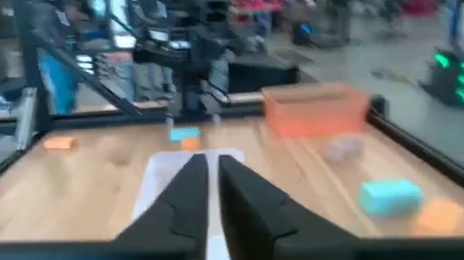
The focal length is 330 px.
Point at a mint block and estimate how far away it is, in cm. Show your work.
Location: (391, 197)
Edges: (390, 179), (390, 217)
Size in pixels = 217 - 179 = 38 px
Actual size: about 4.8 cm
Distance = focal length * actual size / size in pixels = 330 * 4.8 / 38 = 41.7 cm
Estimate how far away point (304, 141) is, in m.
0.63
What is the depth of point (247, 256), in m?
0.08
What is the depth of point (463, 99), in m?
2.98
